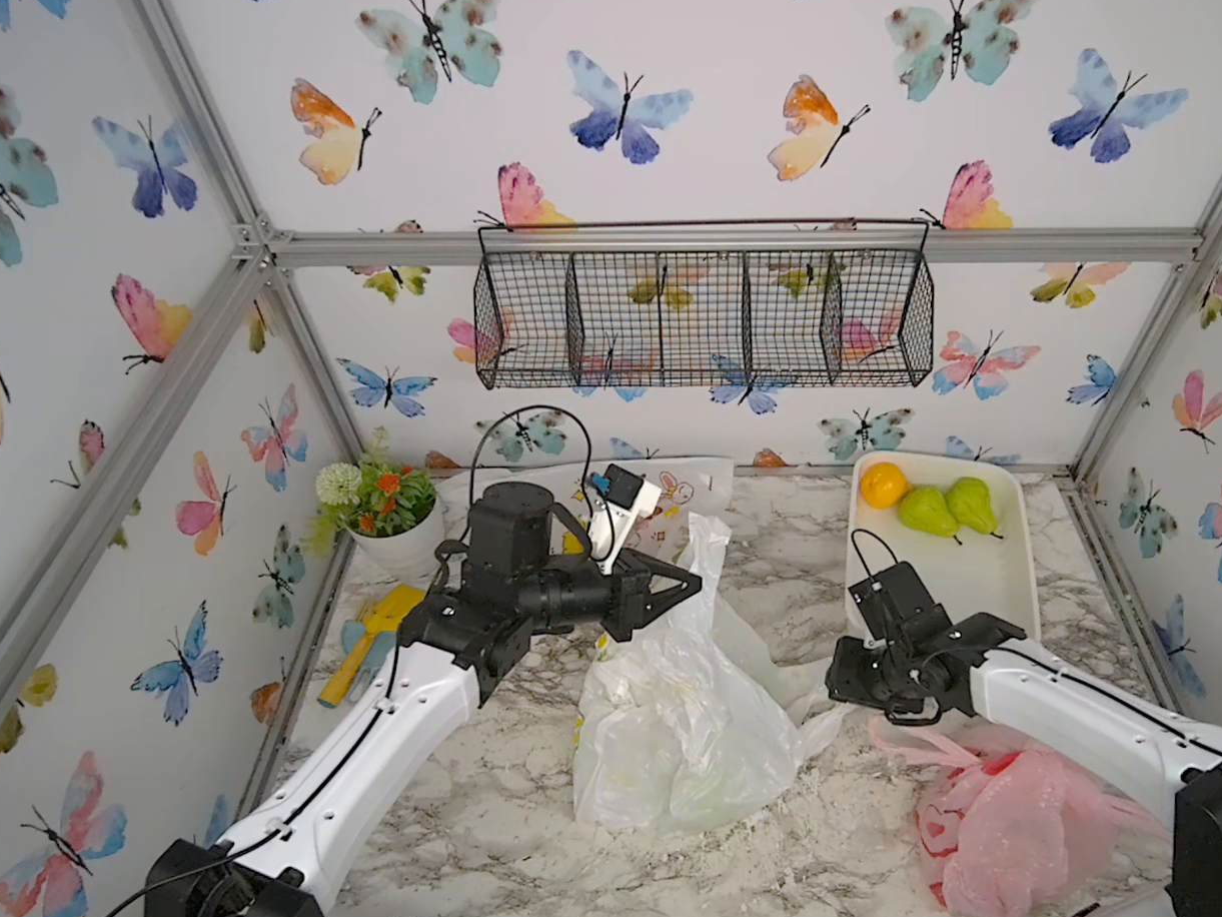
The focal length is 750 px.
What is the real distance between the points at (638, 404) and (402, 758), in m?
0.783
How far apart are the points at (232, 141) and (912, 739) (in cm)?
102.2
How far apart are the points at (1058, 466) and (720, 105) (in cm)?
81.6
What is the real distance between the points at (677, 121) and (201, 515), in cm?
71.7
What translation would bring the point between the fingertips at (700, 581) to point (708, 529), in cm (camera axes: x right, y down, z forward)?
0.9, -5.1, 3.7
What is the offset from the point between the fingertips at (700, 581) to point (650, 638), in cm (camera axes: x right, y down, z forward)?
-5.0, 5.9, 2.7
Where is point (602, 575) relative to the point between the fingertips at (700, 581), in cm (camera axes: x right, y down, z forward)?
-8.7, -0.8, -6.4
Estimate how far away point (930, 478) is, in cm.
116.3
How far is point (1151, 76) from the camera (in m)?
0.829
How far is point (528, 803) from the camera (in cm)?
89.0
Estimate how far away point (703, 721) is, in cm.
80.6
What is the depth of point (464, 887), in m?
0.836
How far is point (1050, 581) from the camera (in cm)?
109.6
